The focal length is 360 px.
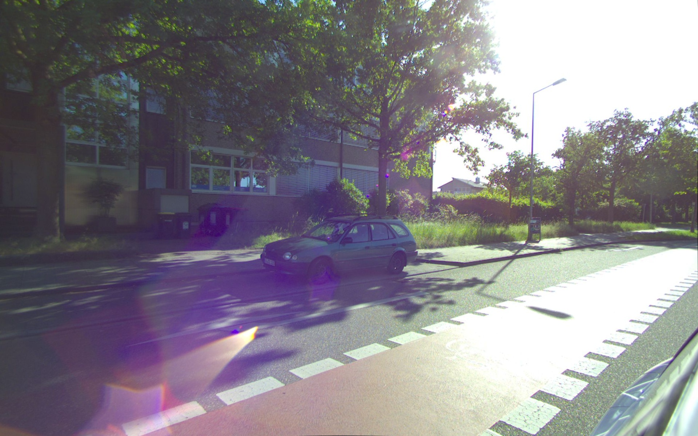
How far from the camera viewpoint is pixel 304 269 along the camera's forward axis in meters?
7.50

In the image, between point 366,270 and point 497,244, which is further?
point 497,244

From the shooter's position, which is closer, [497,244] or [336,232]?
[336,232]

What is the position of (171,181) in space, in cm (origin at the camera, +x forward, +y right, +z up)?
(1865, -893, 159)

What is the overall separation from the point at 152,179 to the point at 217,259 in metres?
11.2

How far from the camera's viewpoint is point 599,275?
29.5 ft

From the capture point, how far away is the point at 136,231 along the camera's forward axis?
560 inches

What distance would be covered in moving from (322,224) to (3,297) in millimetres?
6204

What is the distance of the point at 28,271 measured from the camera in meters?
7.37

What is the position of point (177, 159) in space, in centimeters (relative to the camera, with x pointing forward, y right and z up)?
(1842, -852, 269)

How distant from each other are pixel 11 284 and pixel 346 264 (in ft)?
20.3

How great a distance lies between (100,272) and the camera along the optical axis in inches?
298

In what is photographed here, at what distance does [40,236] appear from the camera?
349 inches

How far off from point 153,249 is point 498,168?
70.8 feet

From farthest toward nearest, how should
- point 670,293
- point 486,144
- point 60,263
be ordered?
point 486,144
point 60,263
point 670,293

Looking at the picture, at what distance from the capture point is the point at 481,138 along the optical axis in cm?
1918

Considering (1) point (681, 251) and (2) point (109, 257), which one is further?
(1) point (681, 251)

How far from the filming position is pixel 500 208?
27676 mm

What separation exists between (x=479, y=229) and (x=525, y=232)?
16.4 ft

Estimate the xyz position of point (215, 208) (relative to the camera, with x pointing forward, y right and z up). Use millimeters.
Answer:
(16460, -5860, 252)

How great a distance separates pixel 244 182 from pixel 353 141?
828 centimetres

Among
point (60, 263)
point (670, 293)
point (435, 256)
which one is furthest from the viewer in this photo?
point (435, 256)

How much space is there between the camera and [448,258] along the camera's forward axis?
450 inches
